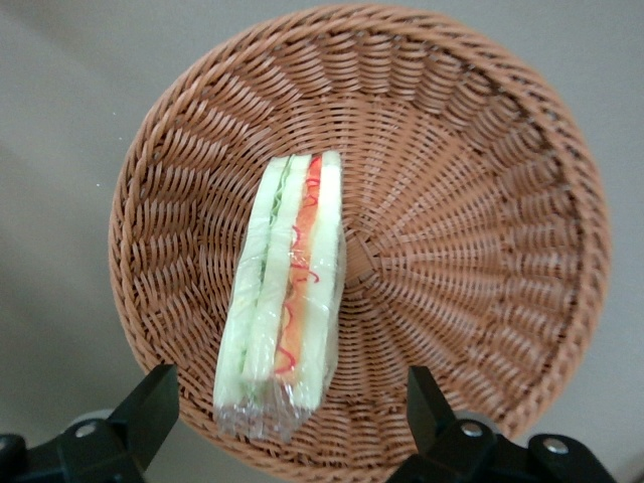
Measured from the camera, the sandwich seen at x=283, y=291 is 188 mm away.
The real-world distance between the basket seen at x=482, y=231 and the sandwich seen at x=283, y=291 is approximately 148 mm.
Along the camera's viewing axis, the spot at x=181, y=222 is 265 mm out.
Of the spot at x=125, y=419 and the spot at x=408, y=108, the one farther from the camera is the spot at x=408, y=108.
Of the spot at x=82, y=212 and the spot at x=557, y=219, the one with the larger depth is the spot at x=82, y=212.
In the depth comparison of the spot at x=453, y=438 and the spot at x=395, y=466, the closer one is the spot at x=453, y=438.
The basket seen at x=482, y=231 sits 260 mm from the camera.
